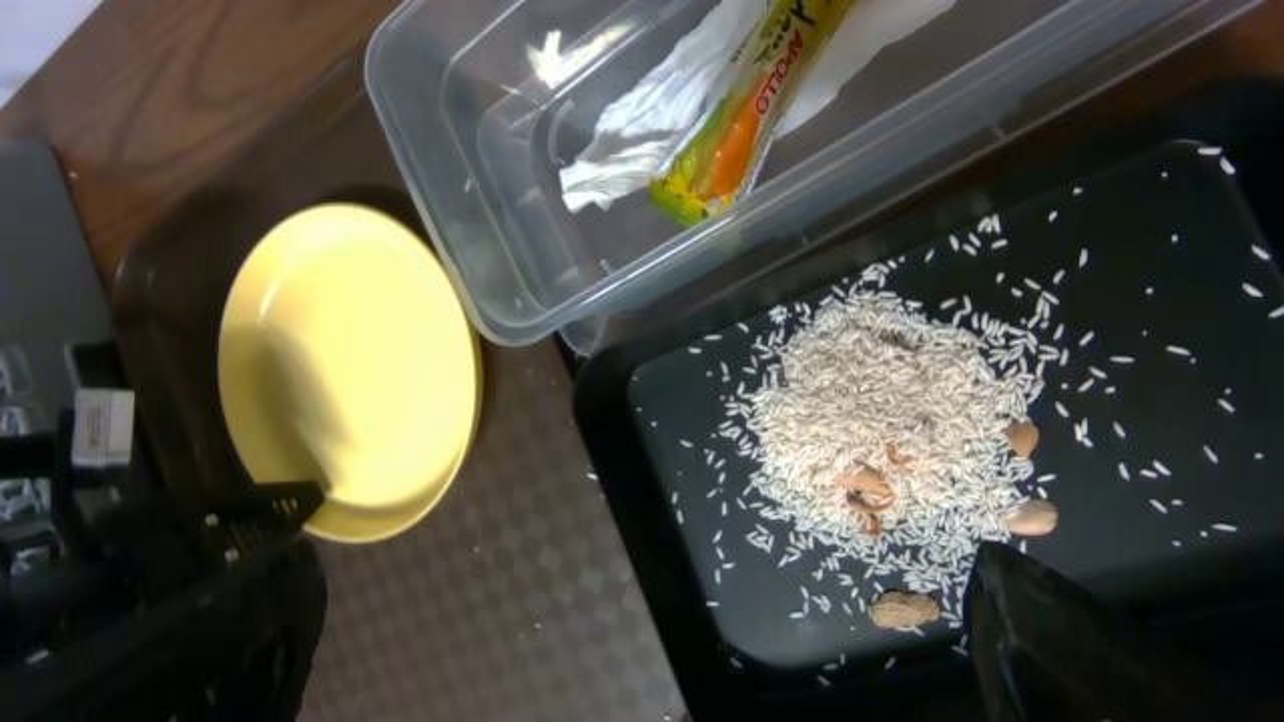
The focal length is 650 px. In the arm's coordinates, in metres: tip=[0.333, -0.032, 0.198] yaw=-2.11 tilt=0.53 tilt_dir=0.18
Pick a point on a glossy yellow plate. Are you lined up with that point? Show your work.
Glossy yellow plate: at (350, 374)
Spot straight below the gripper: (805, 423)
Error right in the image ≈ -0.256 m
Error up in the image ≈ 0.012 m
Image right, in the arm's axes = (cos(yaw), sin(yaw)) = (cos(-2.11), sin(-2.11)) = (-0.513, -0.858)
Image up, in the arm's axes = (-sin(yaw), cos(yaw)) = (0.858, -0.513)
Move = error right * image right + error up * image up = -0.256 * (-0.513, -0.858) + 0.012 * (0.858, -0.513) = (0.142, 0.213) m
Target = tip + move = (0.333, -0.032) + (0.142, 0.213) = (0.475, 0.181) m
Distance to move = sqrt(0.142^2 + 0.213^2) = 0.256 m
Lined up (within 0.02 m)? 0.256 >= 0.02, so no
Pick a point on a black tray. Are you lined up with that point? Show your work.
Black tray: at (1188, 588)
Spot straight below the gripper: (805, 423)
Error right in the image ≈ 0.140 m
Error up in the image ≈ -0.054 m
Image right, in the arm's axes = (cos(yaw), sin(yaw)) = (cos(-2.11), sin(-2.11)) = (-0.513, -0.858)
Image up, in the arm's axes = (-sin(yaw), cos(yaw)) = (0.858, -0.513)
Move = error right * image right + error up * image up = 0.140 * (-0.513, -0.858) + (-0.054) * (0.858, -0.513) = (-0.118, -0.092) m
Target = tip + move = (0.333, -0.032) + (-0.118, -0.092) = (0.215, -0.124) m
Distance to move = sqrt((-0.118)^2 + (-0.092)^2) = 0.150 m
Lined up (within 0.02 m)? 0.150 >= 0.02, so no
